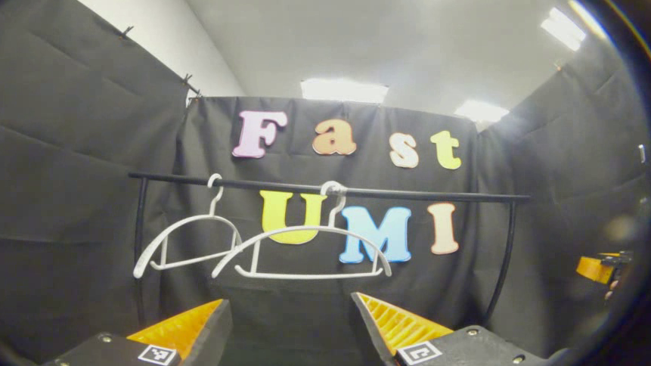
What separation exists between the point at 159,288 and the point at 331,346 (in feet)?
3.147

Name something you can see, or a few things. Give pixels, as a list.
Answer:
- clothes rail (369, 193)

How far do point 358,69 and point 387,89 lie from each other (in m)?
0.601

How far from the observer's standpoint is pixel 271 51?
8.762 feet

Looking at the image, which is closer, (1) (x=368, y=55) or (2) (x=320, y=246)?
(2) (x=320, y=246)

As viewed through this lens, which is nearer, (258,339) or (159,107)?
(258,339)

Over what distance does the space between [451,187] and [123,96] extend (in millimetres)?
1885

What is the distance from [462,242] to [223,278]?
1302mm

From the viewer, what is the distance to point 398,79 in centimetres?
312.0

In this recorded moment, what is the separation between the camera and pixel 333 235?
118.6 cm

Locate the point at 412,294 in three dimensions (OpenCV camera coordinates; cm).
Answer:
(48.4, 65.8, 109.0)

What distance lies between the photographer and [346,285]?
1089 mm

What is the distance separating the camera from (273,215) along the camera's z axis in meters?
1.224

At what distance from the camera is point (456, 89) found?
3070 millimetres

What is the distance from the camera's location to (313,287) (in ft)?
3.524

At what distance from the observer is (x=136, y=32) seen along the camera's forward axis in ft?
3.156

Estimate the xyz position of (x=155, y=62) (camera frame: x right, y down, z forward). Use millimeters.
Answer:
(-978, -833, 995)

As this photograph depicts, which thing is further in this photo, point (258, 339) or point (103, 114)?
point (258, 339)
